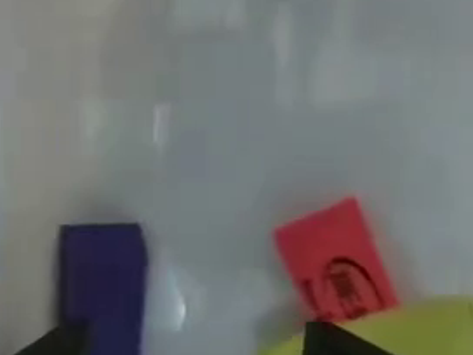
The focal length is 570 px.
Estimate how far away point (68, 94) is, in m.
0.127
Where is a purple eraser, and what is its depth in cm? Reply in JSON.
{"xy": [103, 315], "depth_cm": 13.8}
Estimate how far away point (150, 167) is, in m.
0.130
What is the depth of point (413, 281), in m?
0.133
